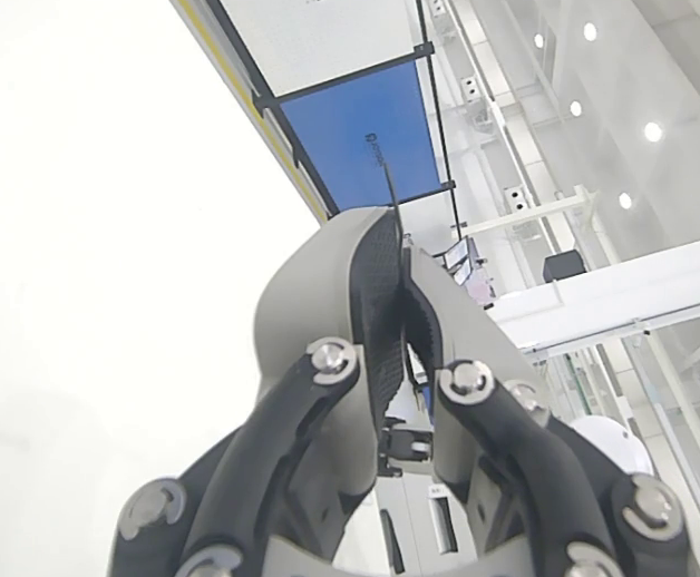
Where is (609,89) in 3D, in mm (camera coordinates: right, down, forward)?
(2838, -2174, 5078)

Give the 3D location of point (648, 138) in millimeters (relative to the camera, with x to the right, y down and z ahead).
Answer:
(3079, -1543, 4792)

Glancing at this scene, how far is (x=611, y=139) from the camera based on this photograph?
5.282 m

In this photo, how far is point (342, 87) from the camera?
2687 mm

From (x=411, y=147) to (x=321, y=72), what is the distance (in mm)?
774

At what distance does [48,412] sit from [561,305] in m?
4.270

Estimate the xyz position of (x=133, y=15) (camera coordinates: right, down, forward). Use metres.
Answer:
(-0.172, -0.218, 0.399)

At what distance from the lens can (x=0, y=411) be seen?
0.207 metres

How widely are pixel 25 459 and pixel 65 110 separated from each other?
0.185 m

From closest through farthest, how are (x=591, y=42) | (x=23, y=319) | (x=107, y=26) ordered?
(x=23, y=319)
(x=107, y=26)
(x=591, y=42)

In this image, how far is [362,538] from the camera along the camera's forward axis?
2.015ft

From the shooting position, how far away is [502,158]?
6.091 metres

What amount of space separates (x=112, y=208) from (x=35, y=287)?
0.282 feet

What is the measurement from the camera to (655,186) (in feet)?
15.931

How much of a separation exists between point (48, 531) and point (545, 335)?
4205 millimetres

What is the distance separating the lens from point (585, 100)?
18.269ft

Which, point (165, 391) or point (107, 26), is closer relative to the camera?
point (165, 391)

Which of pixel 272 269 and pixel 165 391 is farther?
pixel 272 269

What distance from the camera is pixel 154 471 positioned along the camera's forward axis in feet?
0.938

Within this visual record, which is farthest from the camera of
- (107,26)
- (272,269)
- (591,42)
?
(591,42)

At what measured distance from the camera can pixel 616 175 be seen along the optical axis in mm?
5392

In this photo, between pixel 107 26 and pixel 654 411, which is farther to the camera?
pixel 654 411

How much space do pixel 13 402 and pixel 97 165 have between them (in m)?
0.151
